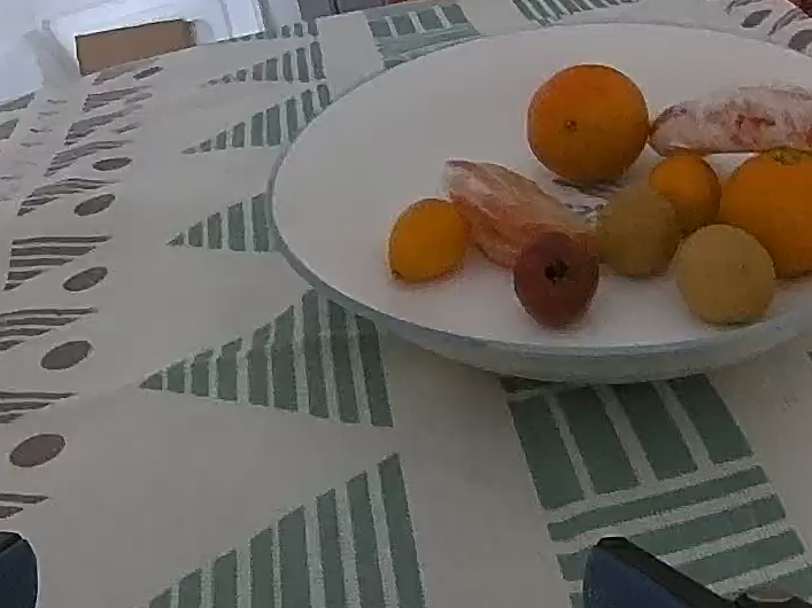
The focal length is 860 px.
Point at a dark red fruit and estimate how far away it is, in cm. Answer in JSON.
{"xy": [557, 280], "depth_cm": 22.2}
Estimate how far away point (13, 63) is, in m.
1.587
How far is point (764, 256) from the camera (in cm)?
20.3
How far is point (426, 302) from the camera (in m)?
0.250
